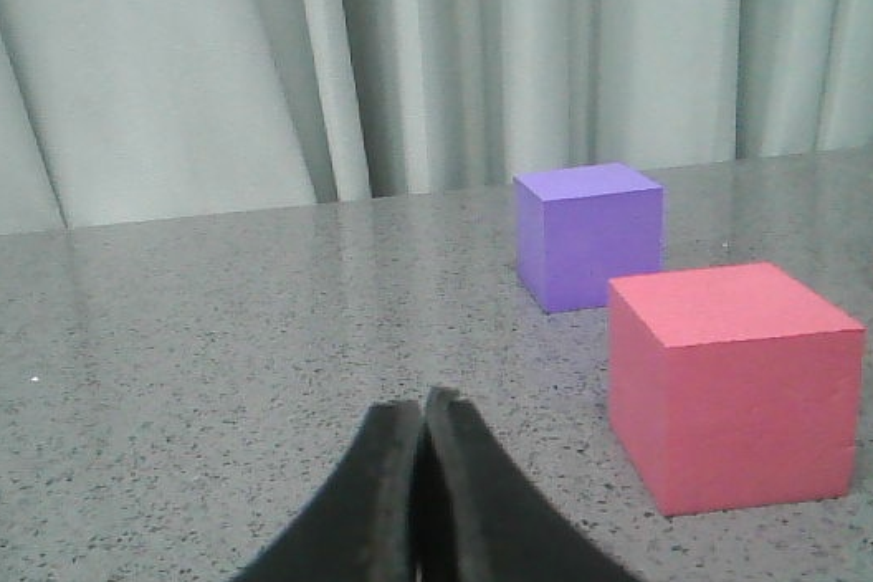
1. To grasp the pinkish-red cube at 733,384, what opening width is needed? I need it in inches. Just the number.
3.3
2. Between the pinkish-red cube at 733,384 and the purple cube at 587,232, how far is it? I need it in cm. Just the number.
16.5
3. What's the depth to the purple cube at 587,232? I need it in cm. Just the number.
39.8
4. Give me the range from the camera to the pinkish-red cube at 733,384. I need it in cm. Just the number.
24.1
